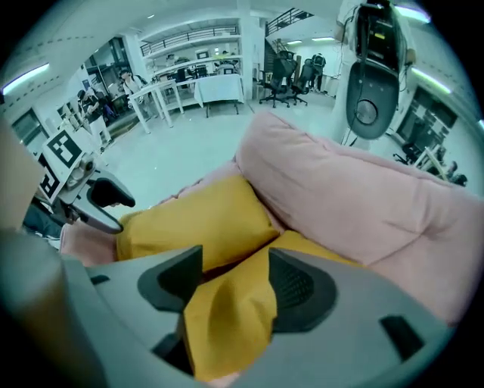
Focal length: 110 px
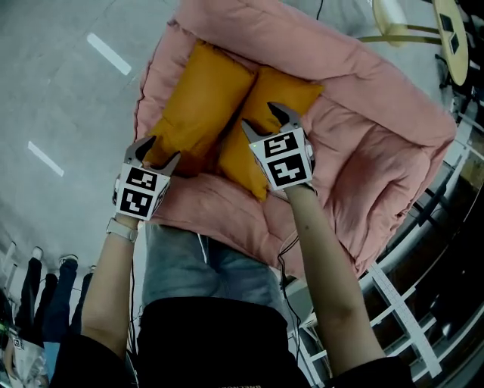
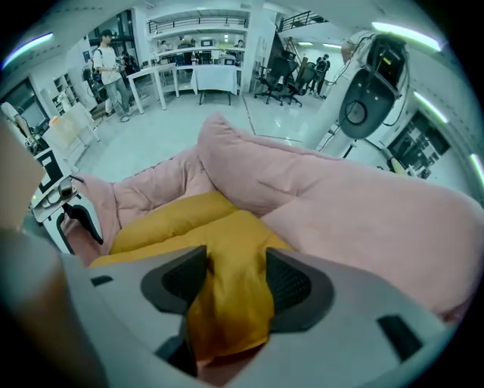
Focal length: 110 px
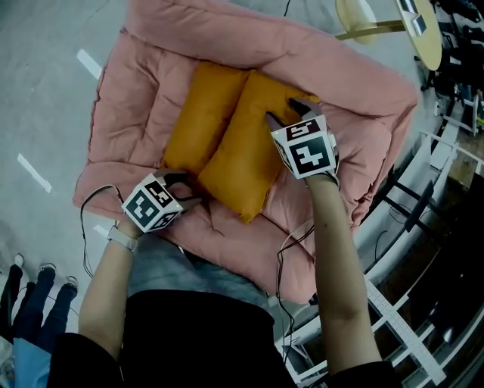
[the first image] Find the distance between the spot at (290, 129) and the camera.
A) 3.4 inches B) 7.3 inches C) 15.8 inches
B
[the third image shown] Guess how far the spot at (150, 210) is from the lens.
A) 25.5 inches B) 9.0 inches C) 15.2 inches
C
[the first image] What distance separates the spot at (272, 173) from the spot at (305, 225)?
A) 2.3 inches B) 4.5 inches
B
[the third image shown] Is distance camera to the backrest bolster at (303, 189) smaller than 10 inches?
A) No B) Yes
B
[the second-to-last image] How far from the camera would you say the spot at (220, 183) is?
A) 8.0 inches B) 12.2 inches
B
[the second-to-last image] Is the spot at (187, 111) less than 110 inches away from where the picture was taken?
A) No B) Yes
B
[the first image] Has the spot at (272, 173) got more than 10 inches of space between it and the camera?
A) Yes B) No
B
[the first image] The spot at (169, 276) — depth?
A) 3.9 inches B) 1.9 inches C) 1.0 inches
B
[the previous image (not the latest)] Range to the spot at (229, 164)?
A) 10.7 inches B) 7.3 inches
A
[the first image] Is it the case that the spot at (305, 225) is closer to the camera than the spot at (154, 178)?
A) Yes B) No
A
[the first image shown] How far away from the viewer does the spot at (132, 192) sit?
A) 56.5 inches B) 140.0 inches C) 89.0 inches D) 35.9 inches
D
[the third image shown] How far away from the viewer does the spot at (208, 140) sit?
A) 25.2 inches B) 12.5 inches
B
